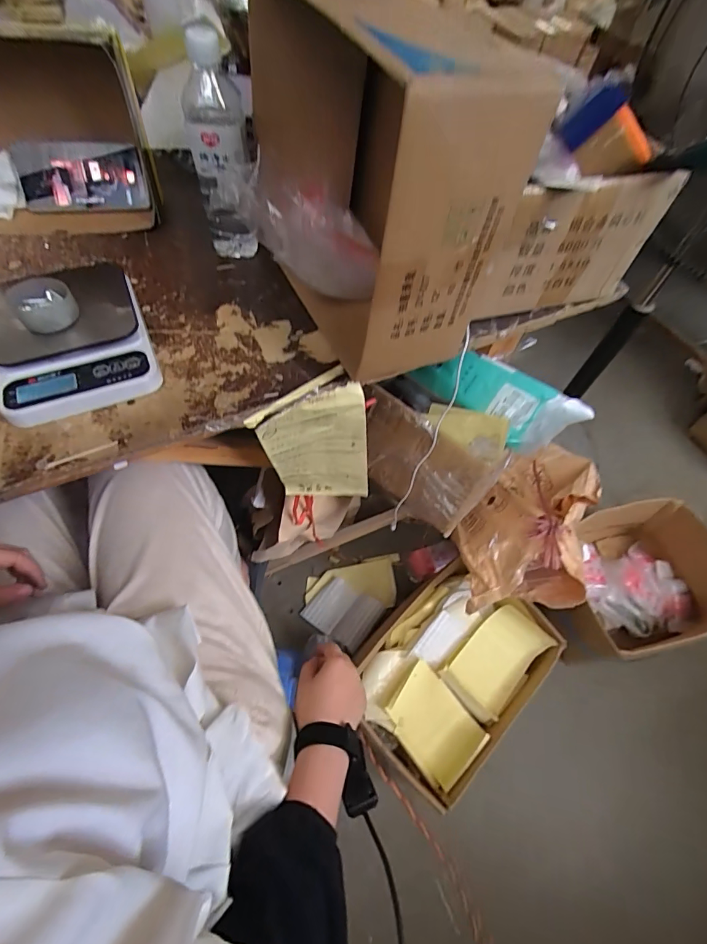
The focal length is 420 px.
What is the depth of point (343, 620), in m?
1.066
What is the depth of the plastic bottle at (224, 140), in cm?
48.8
